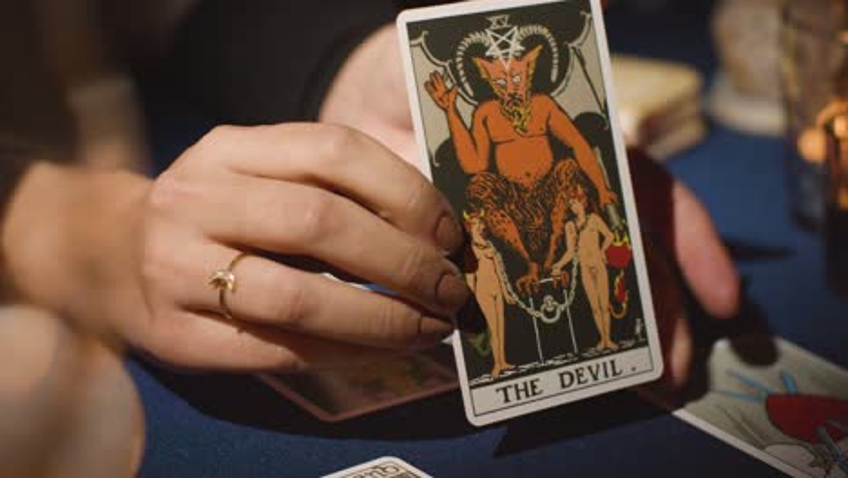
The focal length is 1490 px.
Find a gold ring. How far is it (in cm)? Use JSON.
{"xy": [225, 283], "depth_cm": 41.6}
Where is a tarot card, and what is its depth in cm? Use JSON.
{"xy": [368, 384], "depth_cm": 46.9}
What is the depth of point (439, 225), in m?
0.414
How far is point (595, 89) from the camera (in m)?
0.436
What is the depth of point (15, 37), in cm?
43.8
